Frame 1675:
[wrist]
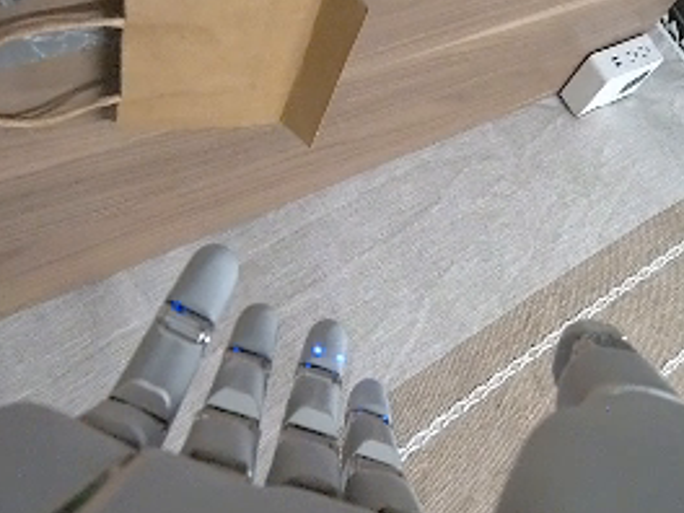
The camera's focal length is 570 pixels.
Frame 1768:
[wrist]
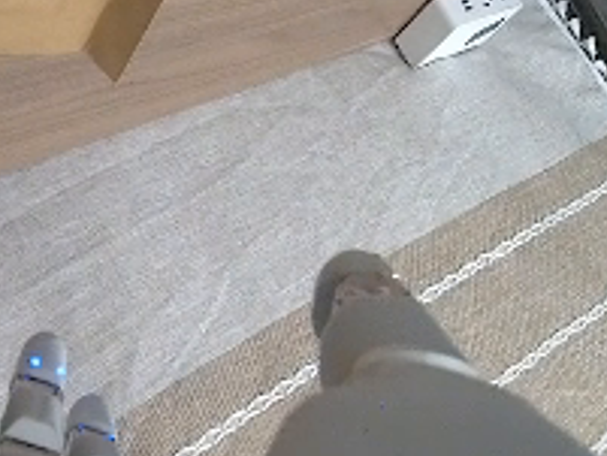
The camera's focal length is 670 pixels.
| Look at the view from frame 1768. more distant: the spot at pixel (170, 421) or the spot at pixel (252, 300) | the spot at pixel (252, 300) |
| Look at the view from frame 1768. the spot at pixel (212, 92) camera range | 71 cm |
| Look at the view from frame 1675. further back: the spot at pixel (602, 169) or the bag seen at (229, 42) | the spot at pixel (602, 169) |
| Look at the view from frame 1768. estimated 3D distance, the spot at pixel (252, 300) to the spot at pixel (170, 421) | 14 cm |
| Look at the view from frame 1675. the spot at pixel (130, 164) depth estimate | 46 cm |
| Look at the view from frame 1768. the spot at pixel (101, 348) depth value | 54 cm |
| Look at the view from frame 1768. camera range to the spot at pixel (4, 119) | 49 cm |
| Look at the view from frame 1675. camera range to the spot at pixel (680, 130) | 90 cm |
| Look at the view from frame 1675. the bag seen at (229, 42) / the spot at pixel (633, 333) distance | 57 cm |
